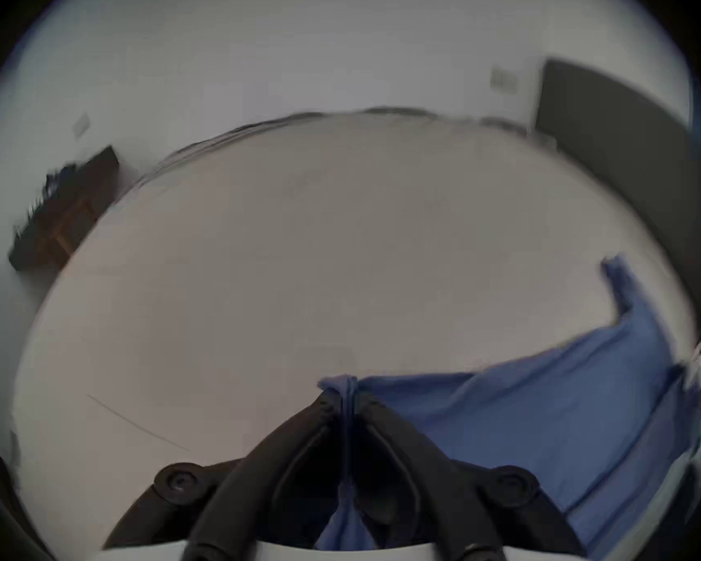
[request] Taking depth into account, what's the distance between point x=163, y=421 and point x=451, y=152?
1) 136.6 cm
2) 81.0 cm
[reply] 2
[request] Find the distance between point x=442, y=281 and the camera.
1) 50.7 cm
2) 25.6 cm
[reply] 2
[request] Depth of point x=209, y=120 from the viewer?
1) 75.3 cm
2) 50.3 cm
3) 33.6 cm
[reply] 1
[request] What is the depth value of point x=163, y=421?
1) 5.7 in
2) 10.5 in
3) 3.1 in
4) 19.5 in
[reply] 1
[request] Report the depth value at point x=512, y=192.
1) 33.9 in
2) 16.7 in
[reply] 2
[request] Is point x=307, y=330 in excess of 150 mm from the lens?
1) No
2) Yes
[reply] 2
